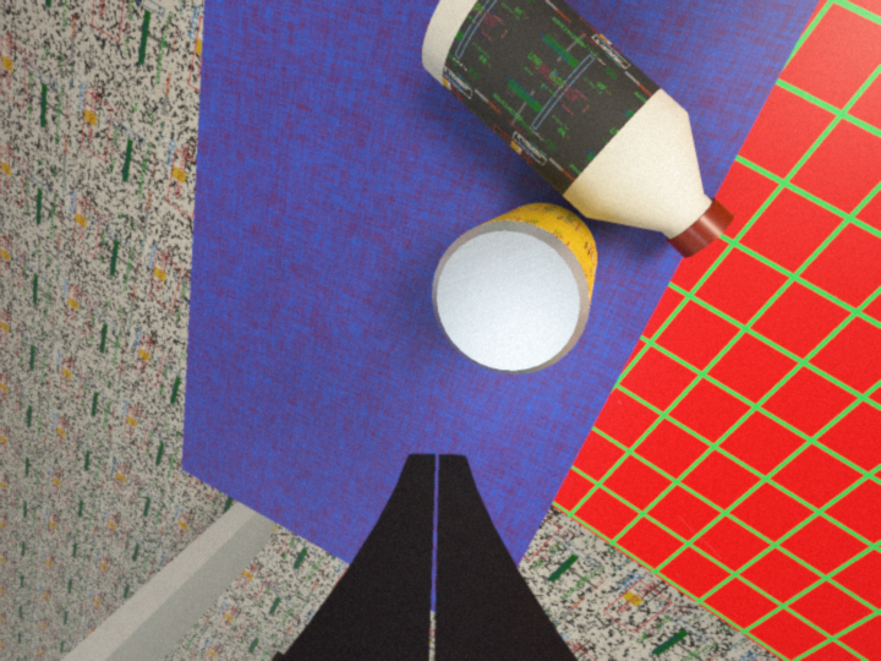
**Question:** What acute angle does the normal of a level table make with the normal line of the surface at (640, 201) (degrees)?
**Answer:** 36

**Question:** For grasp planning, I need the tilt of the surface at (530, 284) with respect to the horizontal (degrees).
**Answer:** 0

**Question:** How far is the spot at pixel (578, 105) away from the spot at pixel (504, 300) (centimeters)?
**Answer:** 10

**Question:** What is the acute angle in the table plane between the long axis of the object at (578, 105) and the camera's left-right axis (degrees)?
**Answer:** 39

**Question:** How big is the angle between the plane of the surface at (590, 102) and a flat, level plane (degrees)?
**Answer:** 13

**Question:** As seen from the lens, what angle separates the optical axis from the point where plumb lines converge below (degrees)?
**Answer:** 28

